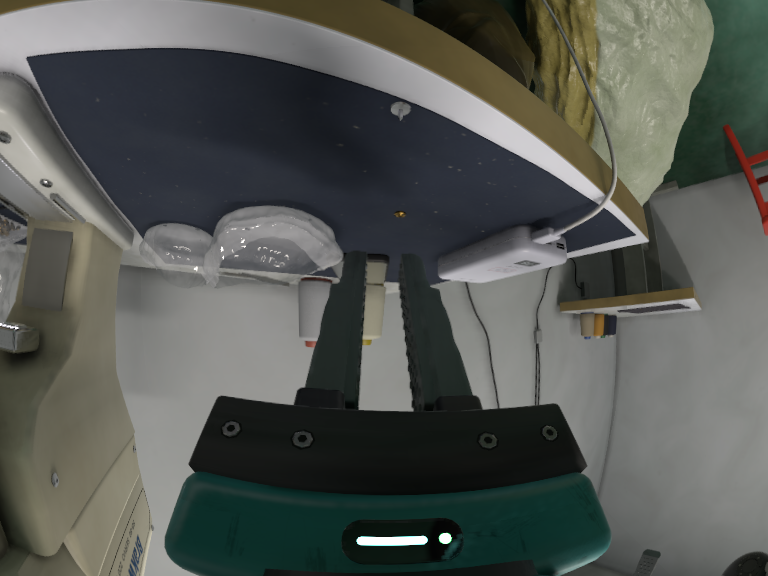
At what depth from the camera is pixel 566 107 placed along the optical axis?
0.575m

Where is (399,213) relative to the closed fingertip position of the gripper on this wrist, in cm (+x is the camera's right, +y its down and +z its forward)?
(1.3, -4.7, 7.0)

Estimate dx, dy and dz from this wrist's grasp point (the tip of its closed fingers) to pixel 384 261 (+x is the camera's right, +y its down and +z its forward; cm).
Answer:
(0.1, -2.0, 20.1)

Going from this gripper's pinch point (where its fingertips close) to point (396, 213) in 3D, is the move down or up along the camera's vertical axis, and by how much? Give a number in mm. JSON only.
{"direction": "up", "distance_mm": 47}

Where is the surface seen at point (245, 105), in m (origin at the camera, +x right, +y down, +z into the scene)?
(-0.062, -0.082, 0.112)

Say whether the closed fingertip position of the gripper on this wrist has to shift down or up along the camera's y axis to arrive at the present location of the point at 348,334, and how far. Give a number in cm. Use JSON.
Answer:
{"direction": "down", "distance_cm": 2.7}

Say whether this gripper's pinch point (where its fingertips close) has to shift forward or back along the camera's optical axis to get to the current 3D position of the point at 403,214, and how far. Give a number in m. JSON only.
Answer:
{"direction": "forward", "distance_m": 0.071}

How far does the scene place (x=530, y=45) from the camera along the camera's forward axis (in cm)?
54.1

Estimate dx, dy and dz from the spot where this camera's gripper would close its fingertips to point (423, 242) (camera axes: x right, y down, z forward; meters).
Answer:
(0.042, -0.036, 0.151)

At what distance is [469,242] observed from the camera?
310mm

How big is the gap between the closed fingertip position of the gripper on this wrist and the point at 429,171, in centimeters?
6.4

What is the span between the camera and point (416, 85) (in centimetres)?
10.6

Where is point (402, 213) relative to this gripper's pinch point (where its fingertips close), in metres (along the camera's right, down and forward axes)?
(0.015, -0.047, 0.070)

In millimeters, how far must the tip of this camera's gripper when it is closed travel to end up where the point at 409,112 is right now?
81

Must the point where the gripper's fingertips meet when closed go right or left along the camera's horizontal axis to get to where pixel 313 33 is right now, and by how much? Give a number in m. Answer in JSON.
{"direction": "left", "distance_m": 0.024}

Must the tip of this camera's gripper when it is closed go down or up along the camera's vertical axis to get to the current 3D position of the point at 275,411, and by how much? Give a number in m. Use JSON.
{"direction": "down", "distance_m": 0.038}

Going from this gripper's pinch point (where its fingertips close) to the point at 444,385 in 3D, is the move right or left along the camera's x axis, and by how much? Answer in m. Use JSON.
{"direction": "right", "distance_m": 0.017}
